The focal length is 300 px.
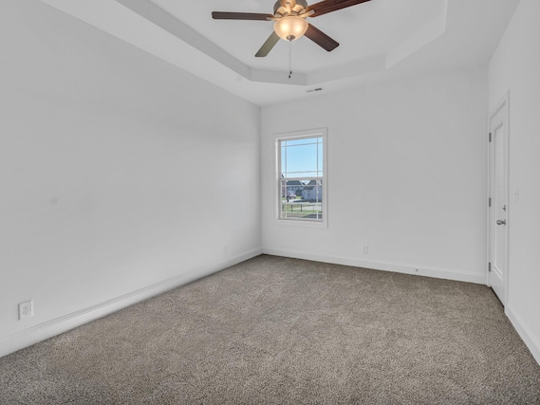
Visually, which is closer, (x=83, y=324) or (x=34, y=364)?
(x=34, y=364)

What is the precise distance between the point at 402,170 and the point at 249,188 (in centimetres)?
234

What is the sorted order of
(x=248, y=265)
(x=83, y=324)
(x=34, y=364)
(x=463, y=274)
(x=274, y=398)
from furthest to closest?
(x=248, y=265), (x=463, y=274), (x=83, y=324), (x=34, y=364), (x=274, y=398)

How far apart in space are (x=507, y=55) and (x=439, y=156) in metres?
1.34

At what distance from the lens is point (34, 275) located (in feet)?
7.42

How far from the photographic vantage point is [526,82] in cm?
226

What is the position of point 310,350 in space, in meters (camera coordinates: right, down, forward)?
(0.30, 1.09, 2.19)

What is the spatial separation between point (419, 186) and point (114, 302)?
3.87 meters

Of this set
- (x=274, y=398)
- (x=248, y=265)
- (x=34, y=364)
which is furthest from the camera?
(x=248, y=265)

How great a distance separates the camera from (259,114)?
5.21 meters

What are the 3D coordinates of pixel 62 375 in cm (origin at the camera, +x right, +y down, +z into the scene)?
(-135, 112, 187)

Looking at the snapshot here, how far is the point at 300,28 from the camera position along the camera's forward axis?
225cm

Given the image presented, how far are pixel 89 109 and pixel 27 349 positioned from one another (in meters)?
2.01

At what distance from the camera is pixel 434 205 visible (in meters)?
3.91

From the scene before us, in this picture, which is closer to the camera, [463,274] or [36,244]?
[36,244]

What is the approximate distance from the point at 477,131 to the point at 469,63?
793 mm

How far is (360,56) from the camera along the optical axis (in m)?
3.69

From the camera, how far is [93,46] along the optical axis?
2.64 m

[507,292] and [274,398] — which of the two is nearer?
[274,398]

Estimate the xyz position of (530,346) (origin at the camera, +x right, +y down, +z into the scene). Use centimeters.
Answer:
(182, 101, 213)

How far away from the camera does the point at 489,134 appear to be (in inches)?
137

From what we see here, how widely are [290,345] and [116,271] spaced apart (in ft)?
6.03

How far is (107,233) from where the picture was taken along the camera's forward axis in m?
2.79
